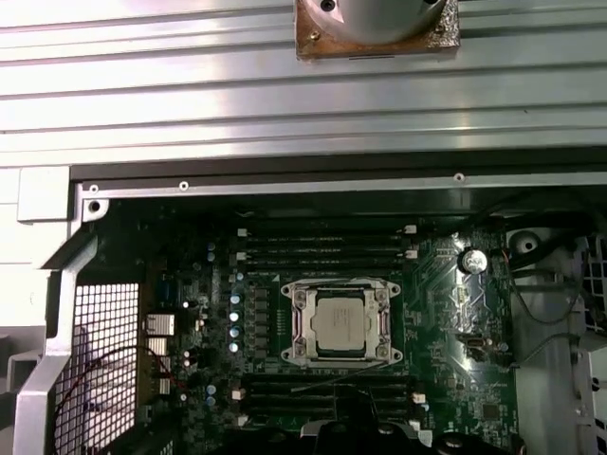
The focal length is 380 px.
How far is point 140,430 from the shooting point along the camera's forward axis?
0.972 ft

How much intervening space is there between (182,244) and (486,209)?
0.25m

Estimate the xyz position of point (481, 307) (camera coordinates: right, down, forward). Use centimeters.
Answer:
(15.0, 6.4, 31.6)

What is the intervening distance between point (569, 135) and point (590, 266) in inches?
5.06

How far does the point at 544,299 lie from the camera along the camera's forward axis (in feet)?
1.07

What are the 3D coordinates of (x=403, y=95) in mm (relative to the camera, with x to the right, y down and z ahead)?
(97, -133, 367)

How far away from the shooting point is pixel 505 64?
36.0 centimetres

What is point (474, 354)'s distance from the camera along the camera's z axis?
0.31 meters

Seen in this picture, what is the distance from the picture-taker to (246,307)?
0.33 meters

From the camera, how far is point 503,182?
18.1cm

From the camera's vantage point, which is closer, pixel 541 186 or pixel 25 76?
pixel 541 186

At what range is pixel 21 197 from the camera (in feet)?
0.66

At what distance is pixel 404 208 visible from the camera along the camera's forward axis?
0.30 m

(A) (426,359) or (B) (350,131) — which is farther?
(B) (350,131)

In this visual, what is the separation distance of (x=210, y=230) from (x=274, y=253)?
64 mm

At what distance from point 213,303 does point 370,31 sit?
28.6 centimetres

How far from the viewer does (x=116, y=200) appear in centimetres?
20.4

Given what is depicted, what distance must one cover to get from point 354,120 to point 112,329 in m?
0.28

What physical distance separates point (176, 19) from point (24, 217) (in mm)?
285

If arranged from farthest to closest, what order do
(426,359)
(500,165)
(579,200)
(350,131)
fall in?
(350,131) > (426,359) > (579,200) > (500,165)

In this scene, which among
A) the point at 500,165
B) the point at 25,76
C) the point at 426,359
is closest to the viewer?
the point at 500,165

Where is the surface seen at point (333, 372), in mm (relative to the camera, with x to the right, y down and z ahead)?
(25, 119, 319)

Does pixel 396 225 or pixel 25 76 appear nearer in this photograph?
pixel 396 225
